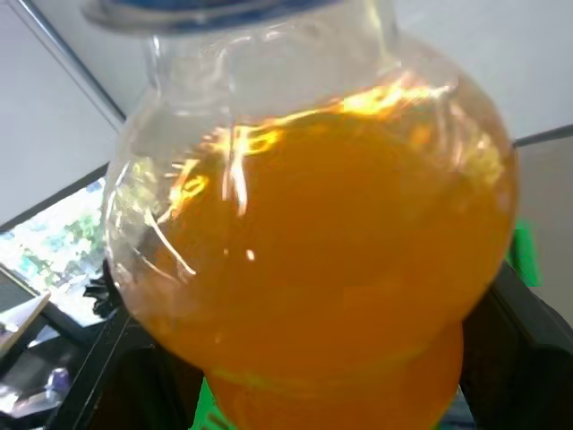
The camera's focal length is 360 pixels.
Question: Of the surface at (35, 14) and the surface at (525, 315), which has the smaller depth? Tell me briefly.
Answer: Should be the surface at (525, 315).

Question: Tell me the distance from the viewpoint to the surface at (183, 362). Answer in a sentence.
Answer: The camera is 7 centimeters from the surface at (183, 362).

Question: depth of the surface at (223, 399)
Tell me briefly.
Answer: 8 centimeters from the camera.

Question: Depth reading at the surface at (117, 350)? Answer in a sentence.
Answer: I'd say 6 centimeters.

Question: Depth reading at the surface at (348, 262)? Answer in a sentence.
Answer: It's 7 centimeters away.

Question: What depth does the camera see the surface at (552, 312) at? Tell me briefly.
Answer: Around 6 centimeters.

